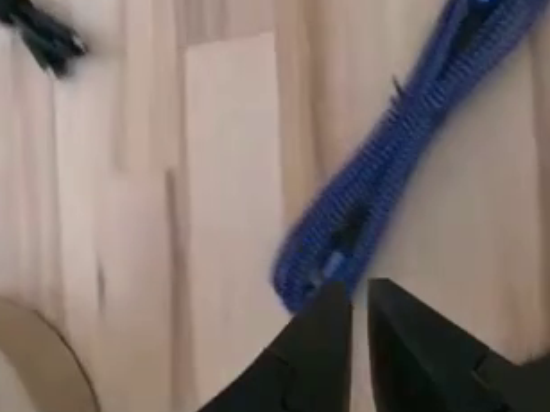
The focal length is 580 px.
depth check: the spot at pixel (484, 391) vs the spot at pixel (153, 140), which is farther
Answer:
the spot at pixel (153, 140)
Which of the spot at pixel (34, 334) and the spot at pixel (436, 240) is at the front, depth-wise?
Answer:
the spot at pixel (436, 240)
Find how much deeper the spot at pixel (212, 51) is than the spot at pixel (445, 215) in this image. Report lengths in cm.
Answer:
3.7 cm
